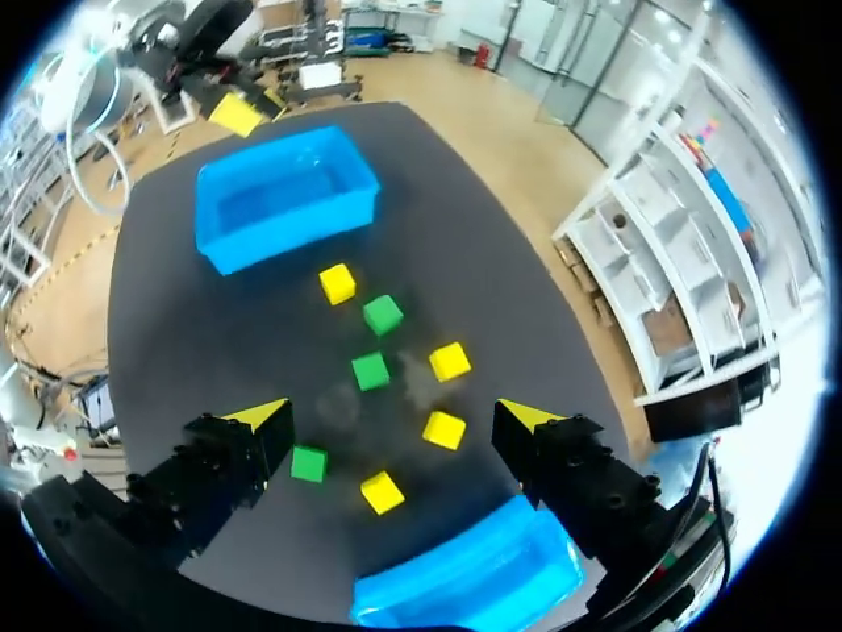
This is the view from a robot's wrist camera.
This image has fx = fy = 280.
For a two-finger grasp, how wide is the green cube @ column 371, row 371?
About 3.2 centimetres.
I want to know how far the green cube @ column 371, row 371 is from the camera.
About 26.3 centimetres.
